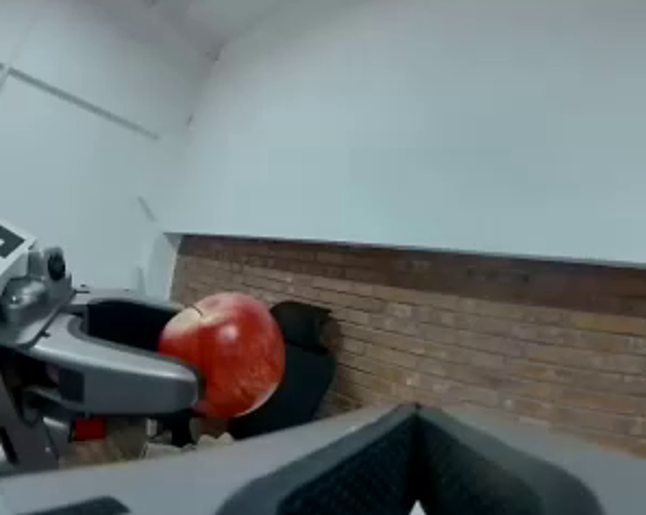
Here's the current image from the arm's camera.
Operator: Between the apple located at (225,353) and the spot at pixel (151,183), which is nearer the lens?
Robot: The apple located at (225,353)
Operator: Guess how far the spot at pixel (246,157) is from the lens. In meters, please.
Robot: 1.840 meters
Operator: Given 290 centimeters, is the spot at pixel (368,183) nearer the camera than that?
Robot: Yes
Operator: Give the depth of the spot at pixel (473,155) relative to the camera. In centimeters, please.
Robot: 93.2 centimeters
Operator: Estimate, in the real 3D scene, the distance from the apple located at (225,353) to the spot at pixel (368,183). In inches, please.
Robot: 42.3 inches
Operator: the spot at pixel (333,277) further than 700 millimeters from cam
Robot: Yes
